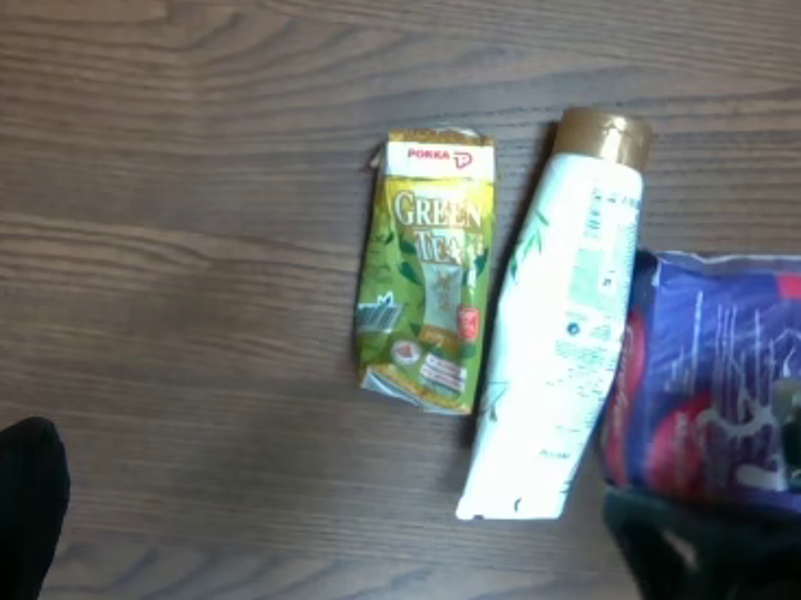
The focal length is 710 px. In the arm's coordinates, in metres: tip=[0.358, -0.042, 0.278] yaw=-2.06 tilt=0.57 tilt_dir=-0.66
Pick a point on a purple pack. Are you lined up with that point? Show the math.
Purple pack: at (740, 319)
Spot straight below the gripper: (366, 332)
Error right in the picture ≈ 0.176 m
Error up in the picture ≈ 0.009 m
Picture right, in the arm's axes = (cos(yaw), sin(yaw)) = (cos(-2.06), sin(-2.06)) = (-0.470, -0.883)
Picture up, in the arm's axes = (-sin(yaw), cos(yaw)) = (0.883, -0.470)
Move = error right * picture right + error up * picture up = 0.176 * (-0.470, -0.883) + 0.009 * (0.883, -0.470) = (-0.075, -0.160) m
Goal = tip + move = (0.358, -0.042) + (-0.075, -0.160) = (0.283, -0.202) m
Distance to move = sqrt((-0.075)^2 + (-0.160)^2) = 0.177 m
Lined up (within 0.02 m)? 0.177 >= 0.02, so no
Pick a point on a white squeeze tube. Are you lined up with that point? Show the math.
White squeeze tube: at (562, 308)
Spot straight below the gripper: (366, 332)
Error right in the picture ≈ 0.095 m
Error up in the picture ≈ 0.013 m
Picture right, in the arm's axes = (cos(yaw), sin(yaw)) = (cos(-2.06), sin(-2.06)) = (-0.470, -0.883)
Picture up, in the arm's axes = (-sin(yaw), cos(yaw)) = (0.883, -0.470)
Move = error right * picture right + error up * picture up = 0.095 * (-0.470, -0.883) + 0.013 * (0.883, -0.470) = (-0.033, -0.090) m
Goal = tip + move = (0.358, -0.042) + (-0.033, -0.090) = (0.325, -0.132) m
Distance to move = sqrt((-0.033)^2 + (-0.090)^2) = 0.096 m
Lined up (within 0.02 m)? 0.096 >= 0.02, so no
